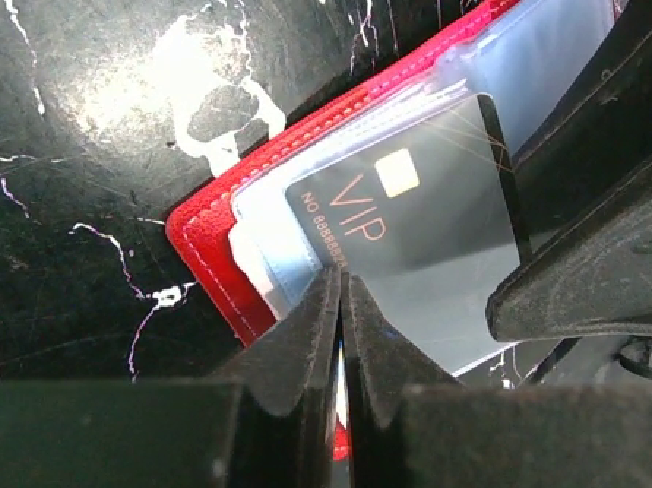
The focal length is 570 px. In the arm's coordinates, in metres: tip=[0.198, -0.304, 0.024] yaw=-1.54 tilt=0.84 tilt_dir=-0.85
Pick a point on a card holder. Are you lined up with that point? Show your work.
Card holder: pixel (465, 60)
Where the gripper would land if it went straight down: (315, 271)
Offset right in the picture ≈ 0.035 m
Offset up in the picture ≈ 0.056 m
Picture right, in the arm's axes = (cos(yaw), sin(yaw)) = (cos(-1.54), sin(-1.54)) = (0.031, -1.000)
Picture up, in the arm's axes = (-sin(yaw), cos(yaw)) = (1.000, 0.031)
Move = offset right × picture right + offset up × picture up = 0.035 × (0.031, -1.000) + 0.056 × (1.000, 0.031) = (0.057, -0.033) m
Goal = tip + move = (0.198, -0.304) + (0.057, -0.033) = (0.255, -0.337) m
Length of the move = √(0.057² + (-0.033)²) = 0.066 m
Lined up (within 0.02 m)? 0.066 ≥ 0.02, so no
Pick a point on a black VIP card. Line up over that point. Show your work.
Black VIP card: pixel (423, 199)
Where the gripper would land if it went straight down: (315, 271)
Offset right in the picture ≈ 0.017 m
Offset up in the picture ≈ 0.023 m
Picture right, in the arm's axes = (cos(yaw), sin(yaw)) = (cos(-1.54), sin(-1.54)) = (0.031, -1.000)
Picture up, in the arm's axes = (-sin(yaw), cos(yaw)) = (1.000, 0.031)
Move = offset right × picture right + offset up × picture up = 0.017 × (0.031, -1.000) + 0.023 × (1.000, 0.031) = (0.024, -0.016) m
Goal = tip + move = (0.198, -0.304) + (0.024, -0.016) = (0.222, -0.320) m
Length of the move = √(0.024² + (-0.016)²) = 0.029 m
Lined up before moving (within 0.02 m)? 0.029 ≥ 0.02, so no
